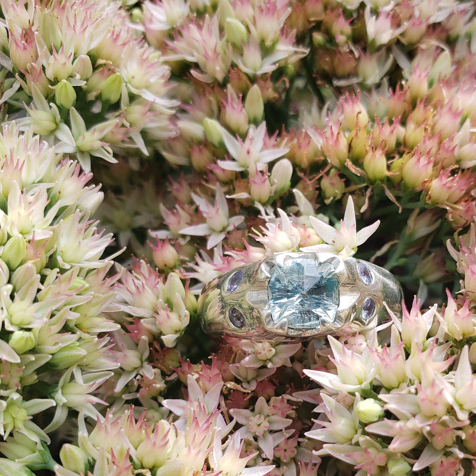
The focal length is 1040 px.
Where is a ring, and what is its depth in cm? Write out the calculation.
Position in the image: (300, 297)
Edge pixels: (199, 304), (400, 289)
Size in the image = √((400 - 199)² + (304 - 289)²) = 202 px
True size ≈ 2.2 cm
Distance = focal length · true size / size in the image = 1040 · 2.2 / 202 = 11.3 cm
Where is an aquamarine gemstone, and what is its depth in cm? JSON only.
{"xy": [303, 292], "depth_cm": 11.3}
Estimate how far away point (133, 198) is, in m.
0.15
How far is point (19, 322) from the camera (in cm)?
10.9
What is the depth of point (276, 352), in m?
0.12
